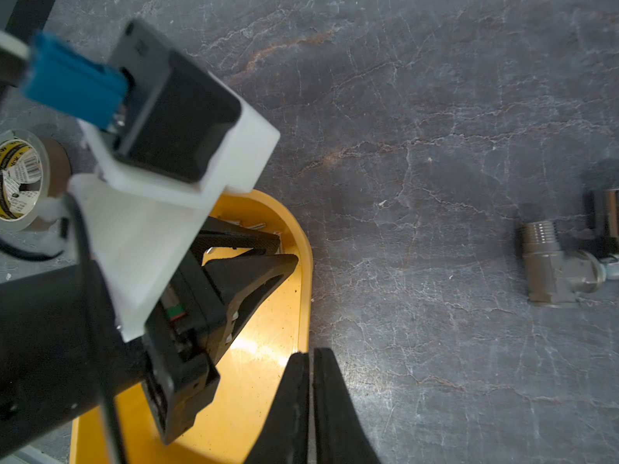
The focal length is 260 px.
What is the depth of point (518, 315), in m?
0.19
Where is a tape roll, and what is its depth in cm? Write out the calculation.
Location: (28, 168)
Edge pixels: (8, 230), (37, 137)
Size in the image = √((37 - 8)² + (230 - 137)²) = 97 px
Real size ≈ 9.5 cm
Depth = focal length × real size / size in the image = 260 × 9.5 / 97 = 25.5 cm
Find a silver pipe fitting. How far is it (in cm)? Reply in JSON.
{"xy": [561, 274], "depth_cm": 16.7}
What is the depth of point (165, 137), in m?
0.07
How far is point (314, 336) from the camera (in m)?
0.22
